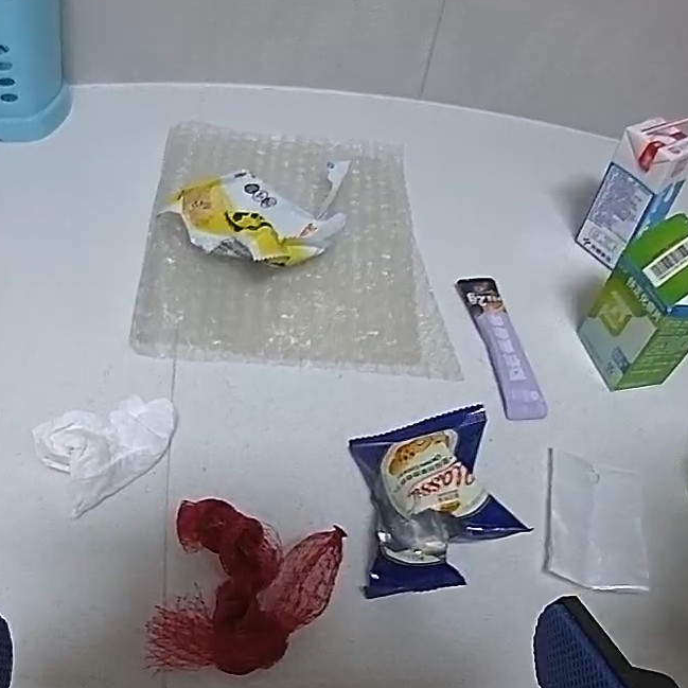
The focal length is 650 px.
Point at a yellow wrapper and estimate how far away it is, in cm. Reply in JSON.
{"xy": [250, 223], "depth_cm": 35.7}
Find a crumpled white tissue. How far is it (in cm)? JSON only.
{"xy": [107, 440], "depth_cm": 29.5}
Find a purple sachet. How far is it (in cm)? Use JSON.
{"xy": [510, 350], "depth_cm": 36.6}
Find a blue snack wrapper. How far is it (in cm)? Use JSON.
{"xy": [425, 498], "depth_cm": 26.8}
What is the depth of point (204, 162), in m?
0.433
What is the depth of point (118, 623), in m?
0.269
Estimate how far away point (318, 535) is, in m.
0.287
